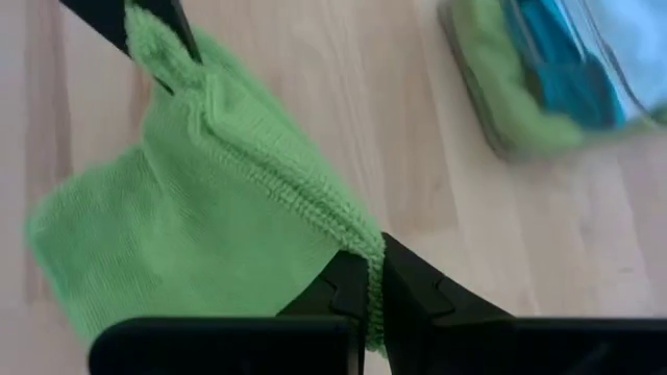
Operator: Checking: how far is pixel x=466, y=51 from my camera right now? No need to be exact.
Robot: about 9 inches
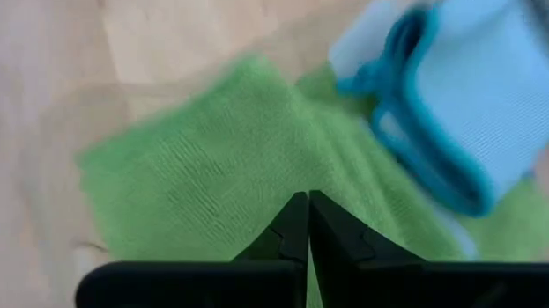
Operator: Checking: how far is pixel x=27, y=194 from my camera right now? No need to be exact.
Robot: about 8 inches
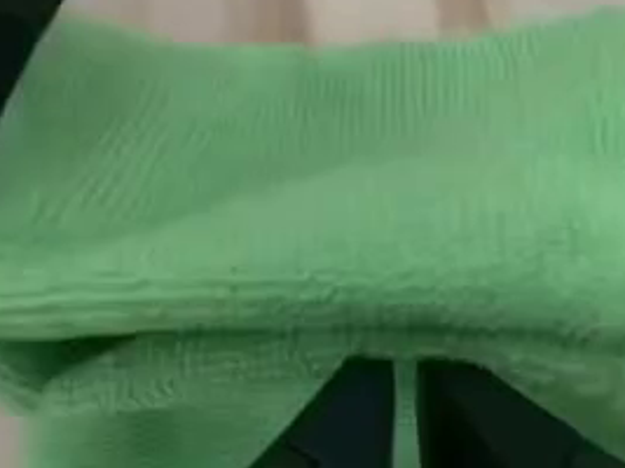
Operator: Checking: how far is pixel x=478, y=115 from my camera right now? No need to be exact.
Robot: about 5 inches
